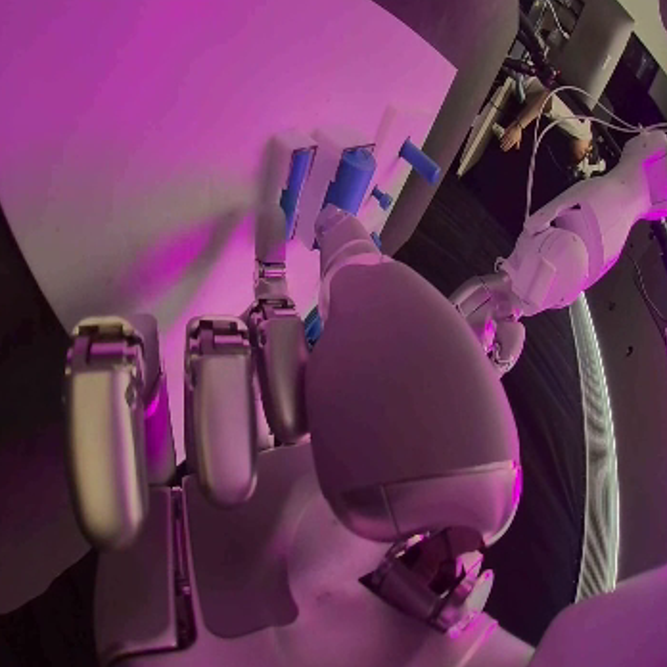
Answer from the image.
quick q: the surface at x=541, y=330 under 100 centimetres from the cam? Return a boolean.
False
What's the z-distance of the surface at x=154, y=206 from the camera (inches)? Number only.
3.1
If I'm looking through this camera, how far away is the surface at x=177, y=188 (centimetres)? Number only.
8.4
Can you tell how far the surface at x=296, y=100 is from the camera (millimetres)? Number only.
102
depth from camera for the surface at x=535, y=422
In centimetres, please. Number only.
130.0
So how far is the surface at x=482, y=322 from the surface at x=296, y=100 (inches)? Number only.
13.1
